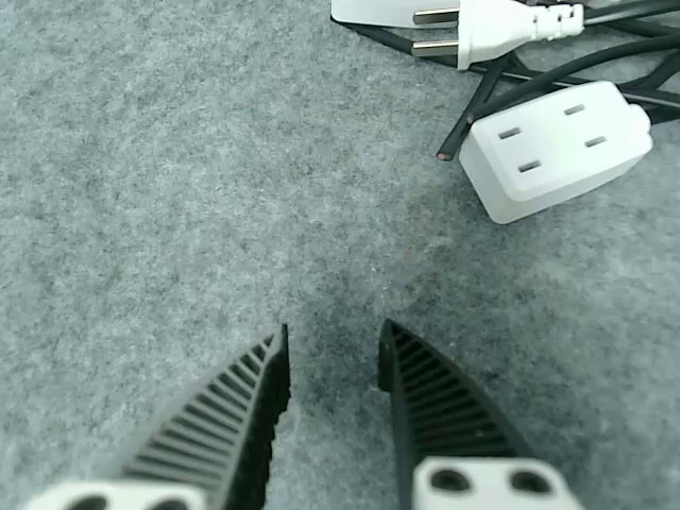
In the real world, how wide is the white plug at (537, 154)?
Approx. 3.2 centimetres
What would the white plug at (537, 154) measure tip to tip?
Approx. 5.5 centimetres
